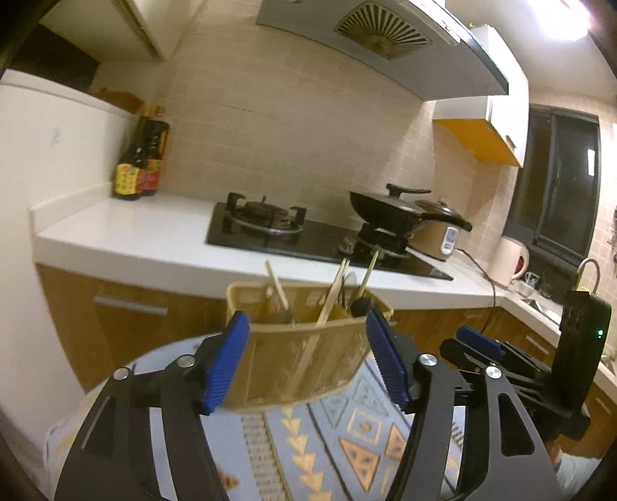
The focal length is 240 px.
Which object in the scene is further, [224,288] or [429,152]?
[429,152]

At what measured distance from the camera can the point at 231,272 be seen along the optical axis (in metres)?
0.331

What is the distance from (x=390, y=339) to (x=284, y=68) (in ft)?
3.231

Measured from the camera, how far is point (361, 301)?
0.961 feet

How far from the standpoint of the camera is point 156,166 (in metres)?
0.589

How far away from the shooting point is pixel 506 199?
3.763 ft

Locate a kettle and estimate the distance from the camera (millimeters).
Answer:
(509, 262), 842 millimeters

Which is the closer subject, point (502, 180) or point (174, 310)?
point (174, 310)

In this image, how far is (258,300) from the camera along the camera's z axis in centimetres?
25.3

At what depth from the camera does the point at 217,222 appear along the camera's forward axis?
526mm

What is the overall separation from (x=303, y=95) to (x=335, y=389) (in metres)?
0.947

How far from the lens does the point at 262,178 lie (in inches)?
33.80

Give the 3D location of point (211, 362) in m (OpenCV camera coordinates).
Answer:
(-0.036, 0.040, 0.078)

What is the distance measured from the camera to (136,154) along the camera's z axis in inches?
18.86

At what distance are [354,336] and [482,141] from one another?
1313mm

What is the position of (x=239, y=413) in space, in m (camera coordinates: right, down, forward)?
(-0.082, 0.189, 0.229)

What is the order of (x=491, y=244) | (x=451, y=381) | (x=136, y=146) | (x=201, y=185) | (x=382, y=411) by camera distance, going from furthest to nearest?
(x=491, y=244)
(x=201, y=185)
(x=136, y=146)
(x=382, y=411)
(x=451, y=381)

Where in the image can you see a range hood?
(386, 42)

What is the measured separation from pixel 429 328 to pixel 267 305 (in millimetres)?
550
